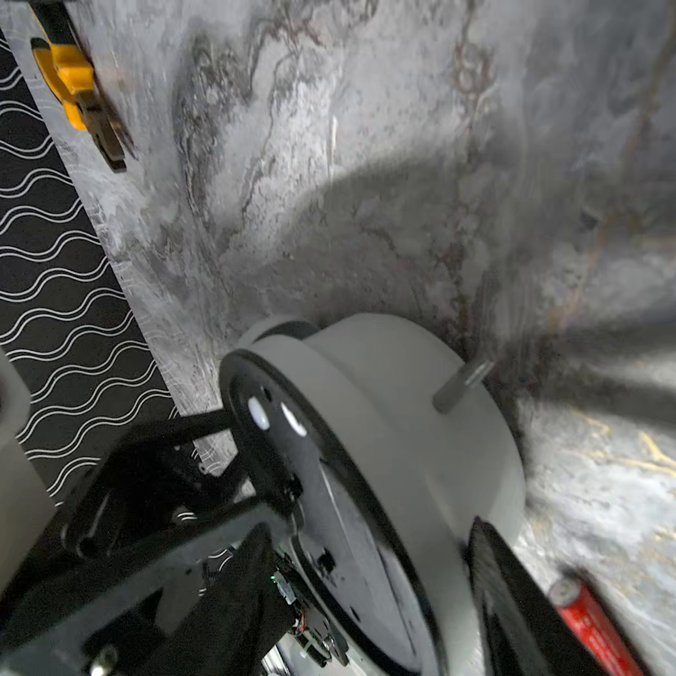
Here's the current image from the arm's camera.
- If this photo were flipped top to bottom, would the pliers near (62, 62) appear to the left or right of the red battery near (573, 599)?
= left
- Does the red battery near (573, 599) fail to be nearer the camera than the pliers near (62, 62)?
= no
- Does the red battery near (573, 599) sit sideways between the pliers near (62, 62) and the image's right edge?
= yes
